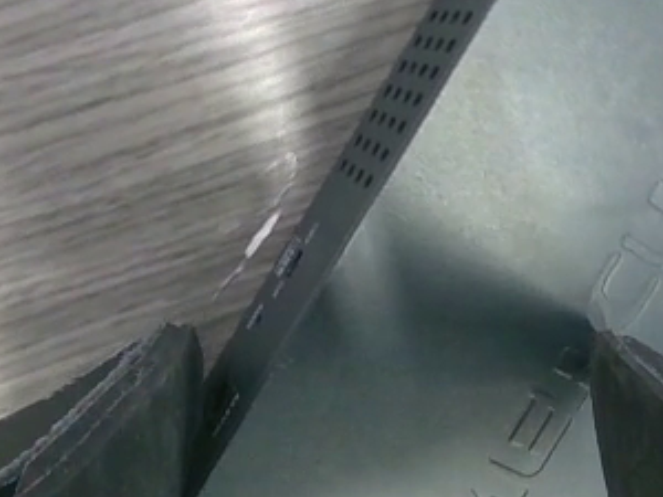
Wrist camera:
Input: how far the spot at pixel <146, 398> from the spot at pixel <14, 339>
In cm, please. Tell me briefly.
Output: About 4.1 centimeters, straight-line.
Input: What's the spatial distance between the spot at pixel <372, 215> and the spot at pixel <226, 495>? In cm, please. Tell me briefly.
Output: About 5.0 centimeters apart.
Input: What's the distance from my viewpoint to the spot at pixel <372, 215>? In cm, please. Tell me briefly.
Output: Approximately 13.3 centimeters.
